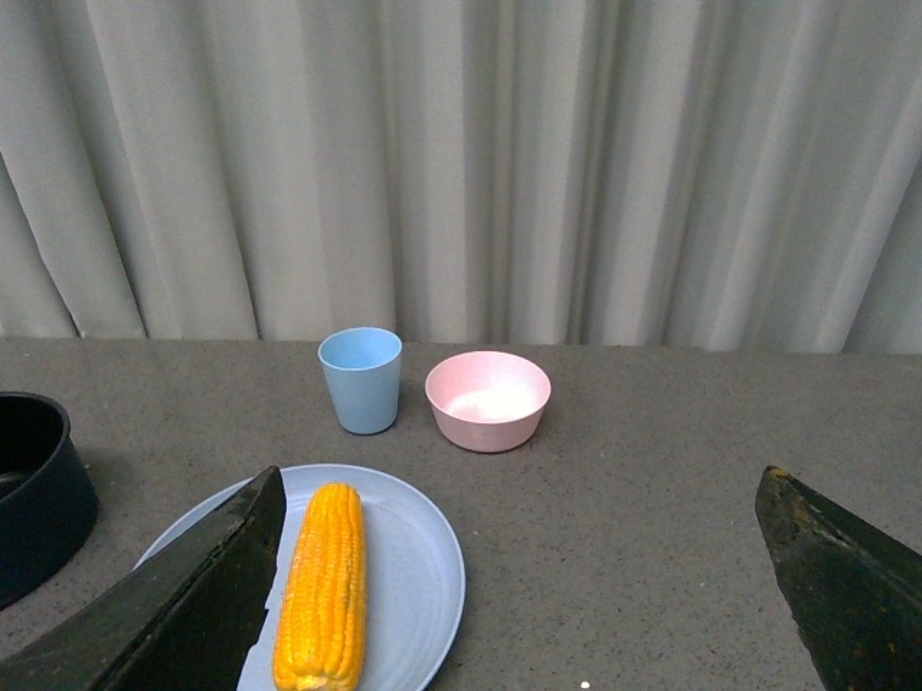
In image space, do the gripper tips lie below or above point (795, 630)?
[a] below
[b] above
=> b
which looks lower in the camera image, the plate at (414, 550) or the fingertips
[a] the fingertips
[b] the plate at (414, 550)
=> b
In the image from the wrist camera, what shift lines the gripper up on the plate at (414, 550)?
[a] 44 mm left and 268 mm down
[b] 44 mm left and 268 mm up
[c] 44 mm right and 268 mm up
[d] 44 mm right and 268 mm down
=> a
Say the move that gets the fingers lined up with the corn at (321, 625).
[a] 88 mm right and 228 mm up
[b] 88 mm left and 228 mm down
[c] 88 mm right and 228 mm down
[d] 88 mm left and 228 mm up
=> b
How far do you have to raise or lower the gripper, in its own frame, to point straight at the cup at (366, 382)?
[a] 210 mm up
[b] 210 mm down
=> b
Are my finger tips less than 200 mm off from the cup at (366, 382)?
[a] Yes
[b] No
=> b
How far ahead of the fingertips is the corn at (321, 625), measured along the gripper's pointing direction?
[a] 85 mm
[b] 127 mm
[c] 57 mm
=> b
